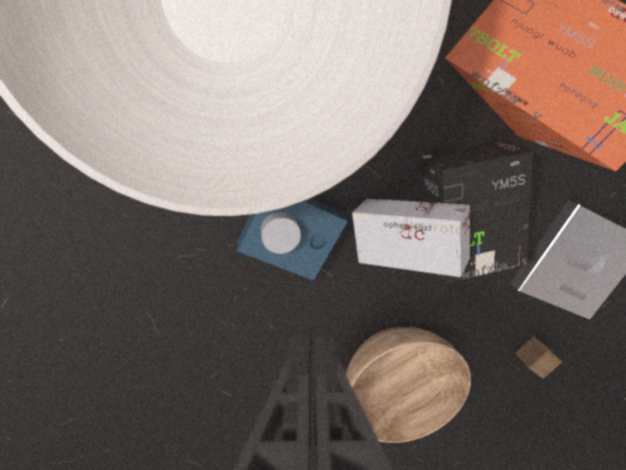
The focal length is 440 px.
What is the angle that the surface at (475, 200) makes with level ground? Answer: 0 degrees
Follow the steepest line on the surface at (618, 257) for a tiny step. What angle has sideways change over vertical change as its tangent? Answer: 90 degrees
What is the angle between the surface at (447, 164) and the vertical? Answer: 2 degrees
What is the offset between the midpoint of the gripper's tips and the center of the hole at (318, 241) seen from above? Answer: 0.050 meters
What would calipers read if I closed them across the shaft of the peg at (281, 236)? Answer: 0.027 meters
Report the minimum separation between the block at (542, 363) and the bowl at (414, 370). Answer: 0.084 meters
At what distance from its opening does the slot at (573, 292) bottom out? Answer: 0.008 meters
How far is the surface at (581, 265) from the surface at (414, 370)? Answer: 0.178 meters
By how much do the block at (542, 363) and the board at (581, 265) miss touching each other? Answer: 0.040 meters
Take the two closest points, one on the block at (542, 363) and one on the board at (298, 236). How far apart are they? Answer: 0.233 meters
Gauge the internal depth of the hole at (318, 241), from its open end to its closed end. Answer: 0.004 meters
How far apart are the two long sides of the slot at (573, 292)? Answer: 0.006 meters
